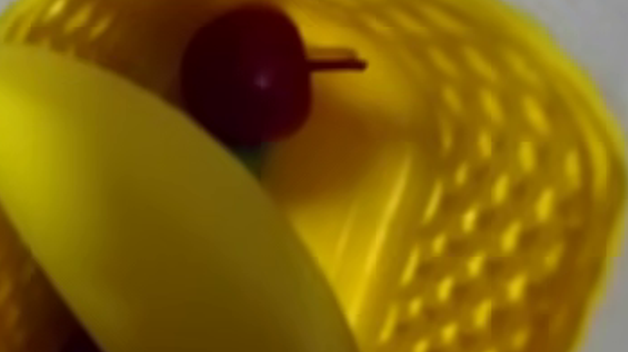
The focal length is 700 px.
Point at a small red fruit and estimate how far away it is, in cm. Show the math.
Location: (242, 72)
Opposite edges: (213, 18), (305, 119)
Apparent size = √((305 − 213)² + (119 − 18)²) = 137 px
Actual size ≈ 4.5 cm
Depth = focal length × actual size / apparent size = 700 × 4.5 / 137 = 23.0 cm
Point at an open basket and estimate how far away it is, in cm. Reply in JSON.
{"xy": [551, 182], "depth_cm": 21.5}
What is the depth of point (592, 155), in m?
0.190
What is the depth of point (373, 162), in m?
0.265
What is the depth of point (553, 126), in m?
0.201
